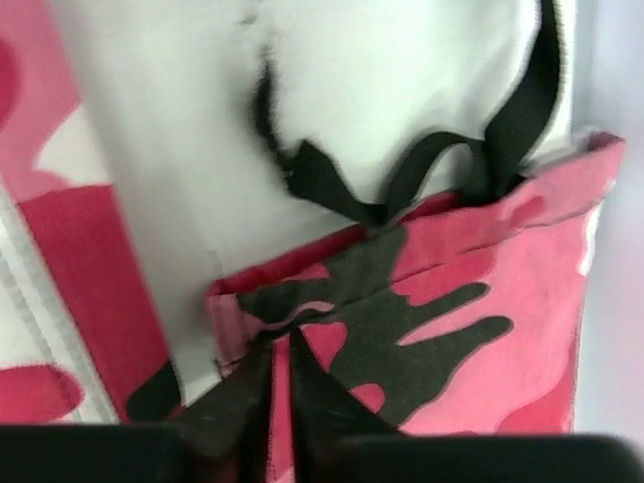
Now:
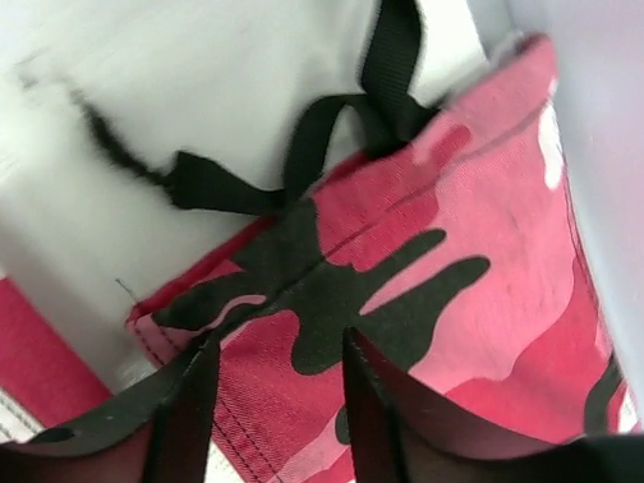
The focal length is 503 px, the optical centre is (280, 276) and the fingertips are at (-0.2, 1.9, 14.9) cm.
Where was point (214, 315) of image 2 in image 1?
[287, 313]
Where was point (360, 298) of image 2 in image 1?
[403, 329]
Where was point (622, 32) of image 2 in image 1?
out of view
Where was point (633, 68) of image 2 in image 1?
out of view
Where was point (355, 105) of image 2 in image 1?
[468, 149]
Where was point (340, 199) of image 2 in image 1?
[427, 234]
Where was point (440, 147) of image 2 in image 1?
[517, 211]
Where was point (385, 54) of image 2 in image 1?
[517, 113]
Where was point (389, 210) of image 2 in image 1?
[458, 255]
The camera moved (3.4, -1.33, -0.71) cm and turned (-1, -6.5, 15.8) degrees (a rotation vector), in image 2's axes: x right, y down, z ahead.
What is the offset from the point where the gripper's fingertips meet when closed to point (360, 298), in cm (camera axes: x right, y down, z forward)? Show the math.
Same point in image 1: (403, 329)
Lens distortion: small
Corrected for the turn = (403, 329) rotated by (1, 6.5, -15.8) degrees = (474, 277)
Parallax in x = 474 − 360 = 114 px
Pixels from centre = 474 − 280 = 194 px
Depth = (focal length × move right − pixels from centre × move ahead) ÷ parallax = (503 × 3.4 − 194 × (-0.71)) ÷ 114 = (1710.2 − (-137.74)) ÷ 114 = 1847.94 ÷ 114 = 16.2 cm
Right of the camera = (x − centre x) × depth ÷ focal length = (360 − 280) × 16.2 ÷ 503 = 2.6 cm
Down from the camera = (y − centre y) × depth ÷ focal length = (298 − 276) × 16.2 ÷ 503 = 0.7 cm
From the fingertips = (right, down, depth) − fingertips = (2.6, 0.7, 16.2) − (-0.2, 1.9, 14.9) = (2.8, -1.2, 1.3) cm
Would the fingertips close on that exact spot? no
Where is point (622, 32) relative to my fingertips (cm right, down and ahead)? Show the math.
Same point in image 1: out of view, so can't triangulate
Estimated depth ≈ 16.4 cm
Right of the camera ≈ 11.3 cm
Down from the camera ≈ -8.1 cm
From the fingertips = (right, down, depth) − fingertips = (11.3, -8.1, 16.4) − (-0.2, 1.9, 14.9) = (11.5, -10.0, 1.5) cm
Would the fingertips close on that exact spot? no
